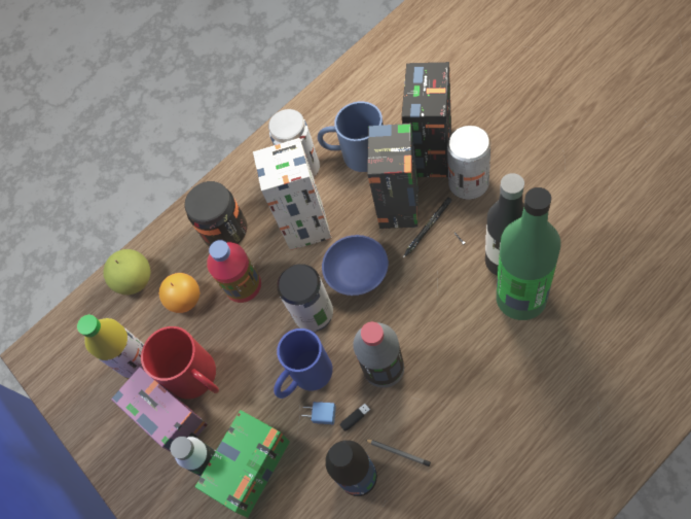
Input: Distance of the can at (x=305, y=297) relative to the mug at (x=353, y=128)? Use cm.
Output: 37.3 cm
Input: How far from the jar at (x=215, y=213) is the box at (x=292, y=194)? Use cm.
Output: 15.3 cm
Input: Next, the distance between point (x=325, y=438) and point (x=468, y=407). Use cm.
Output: 21.6 cm
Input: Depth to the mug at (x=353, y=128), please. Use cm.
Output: 127.9 cm
